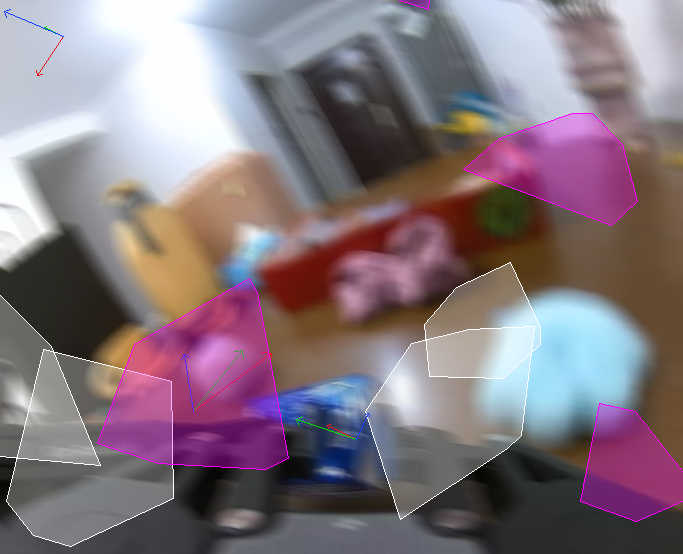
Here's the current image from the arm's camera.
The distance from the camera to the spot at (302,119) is 418.9 centimetres.
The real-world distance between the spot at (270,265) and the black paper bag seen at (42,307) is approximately 44.3 centimetres.
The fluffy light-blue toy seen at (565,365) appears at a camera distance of 14.2 centimetres.
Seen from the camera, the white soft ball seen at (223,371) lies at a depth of 30.5 centimetres.
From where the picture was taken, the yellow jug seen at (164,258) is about 60.7 centimetres away.
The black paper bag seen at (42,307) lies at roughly 46.8 centimetres from the camera.
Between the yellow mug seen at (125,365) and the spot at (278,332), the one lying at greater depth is the yellow mug seen at (125,365).
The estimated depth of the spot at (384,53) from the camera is 400.7 centimetres.
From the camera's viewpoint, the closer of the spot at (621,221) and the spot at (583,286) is the spot at (583,286).
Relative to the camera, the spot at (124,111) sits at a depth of 278.2 centimetres.
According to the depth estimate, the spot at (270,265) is 41.1 centimetres from the camera.
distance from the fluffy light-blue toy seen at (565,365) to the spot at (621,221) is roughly 22.0 centimetres
